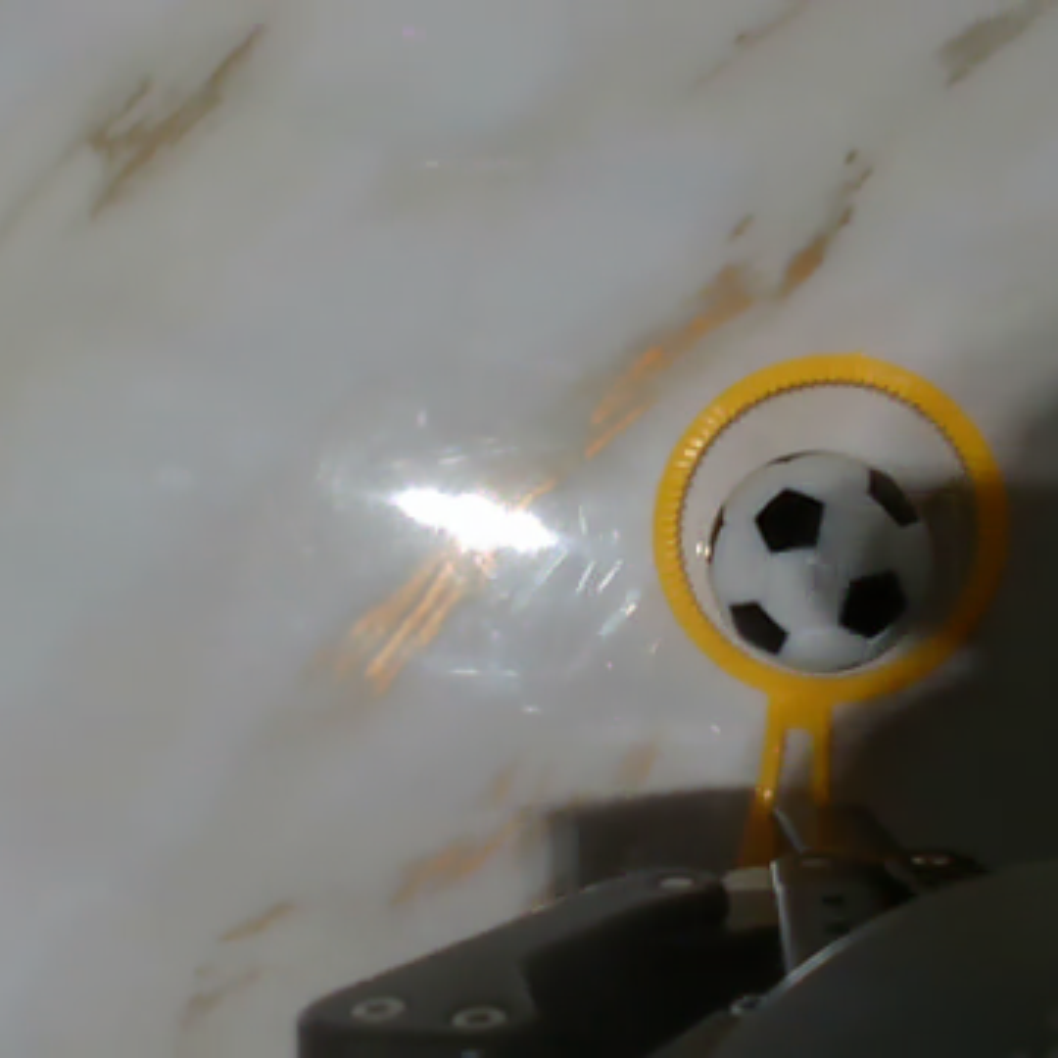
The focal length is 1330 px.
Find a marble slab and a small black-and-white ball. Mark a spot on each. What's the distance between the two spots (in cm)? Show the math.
Marble slab: at (339, 224), depth ≈ 23.5 cm
Small black-and-white ball: at (818, 533), depth ≈ 19.7 cm
Gap across the image ≈ 9.5 cm
Depth gap = 23.5 − 19.7 = 3.8 cm
Total distance = √(gap across the image² + depth gap²) = √(9.5² + 3.8²) = 10.2 cm
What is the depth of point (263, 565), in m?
0.235
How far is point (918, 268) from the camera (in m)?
0.231
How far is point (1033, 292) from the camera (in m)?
0.230
